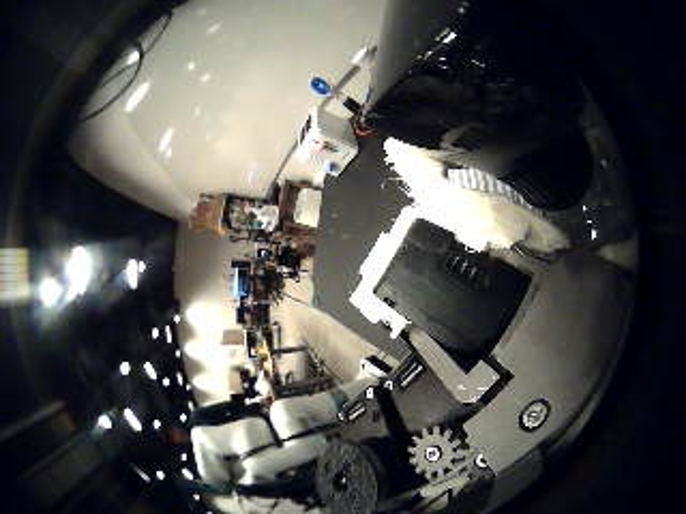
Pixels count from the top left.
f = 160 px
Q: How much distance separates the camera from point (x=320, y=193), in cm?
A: The depth is 123.3 centimetres.
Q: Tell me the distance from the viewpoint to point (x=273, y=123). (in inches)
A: I'd estimate 27.7 inches.
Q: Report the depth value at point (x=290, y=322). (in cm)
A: Roughly 327.4 centimetres from the viewpoint.
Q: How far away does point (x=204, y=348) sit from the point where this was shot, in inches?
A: Point (x=204, y=348) sits about 159.9 inches away.
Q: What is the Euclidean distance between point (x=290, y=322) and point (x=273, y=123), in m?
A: Approximately 3.470 metres.
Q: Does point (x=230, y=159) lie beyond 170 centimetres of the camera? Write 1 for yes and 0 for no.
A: 0
